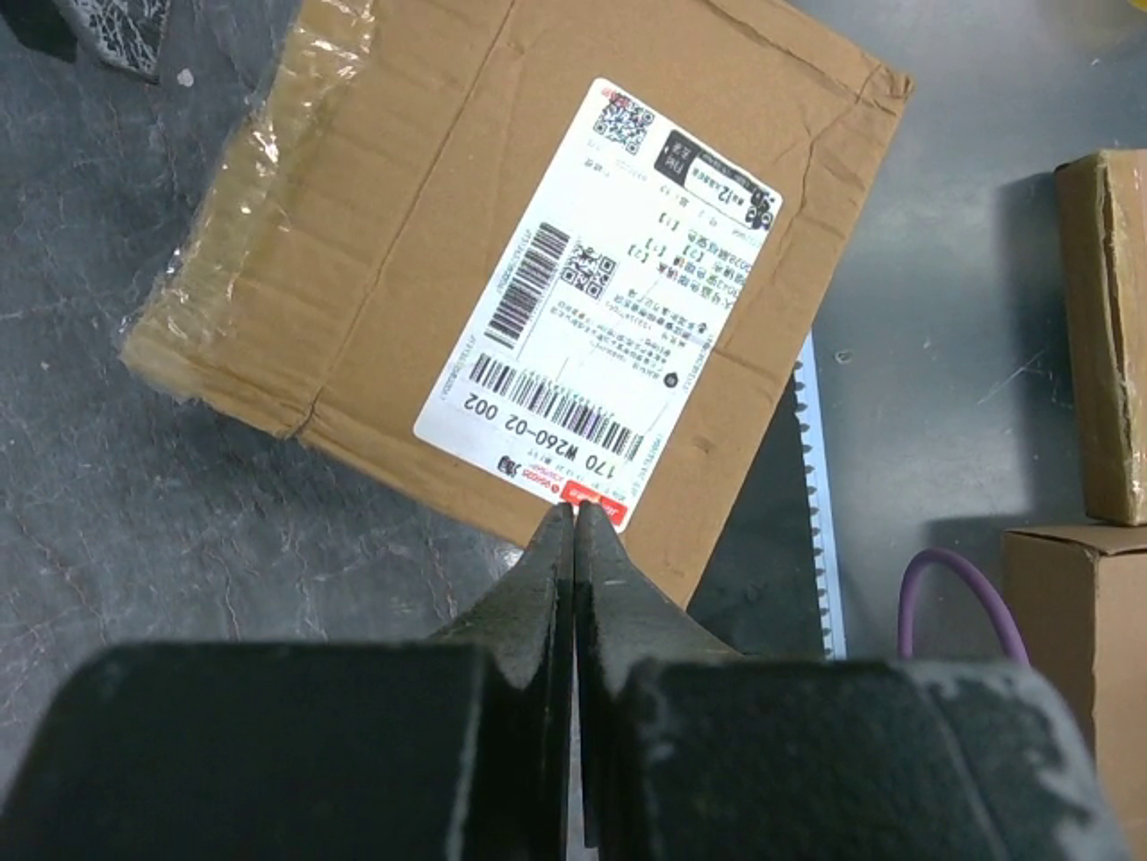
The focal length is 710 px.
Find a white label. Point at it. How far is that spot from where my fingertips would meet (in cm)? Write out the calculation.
Where the fingertips would meet: pixel (575, 521), depth ≈ 14.9 cm
White label: pixel (570, 372), depth ≈ 22.4 cm
Ahead = object depth − fingertip depth = 22.4 − 14.9 = 7.5 cm
Right of the fingertips ≈ -0.2 cm
Down from the fingertips ≈ -3.8 cm
Total distance = √(ahead² + right² + down²) = √(7.5² + (-0.2)² + (-3.8)²) = 8.4 cm
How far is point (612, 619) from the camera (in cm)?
8.8
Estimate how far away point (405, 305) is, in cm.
21.4
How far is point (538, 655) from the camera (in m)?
0.08
